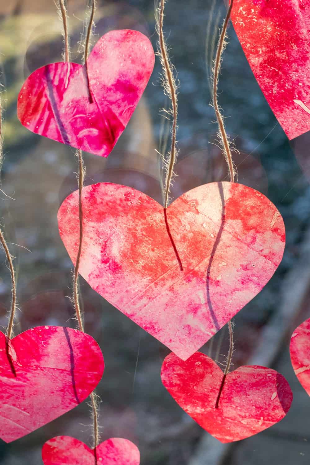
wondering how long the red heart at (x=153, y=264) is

~10.6 cm.

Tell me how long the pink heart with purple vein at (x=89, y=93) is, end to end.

~6.8 cm.

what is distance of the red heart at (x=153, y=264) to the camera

~25.4 cm.

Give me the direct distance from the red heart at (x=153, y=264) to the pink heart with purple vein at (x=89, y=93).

~8.7 cm.

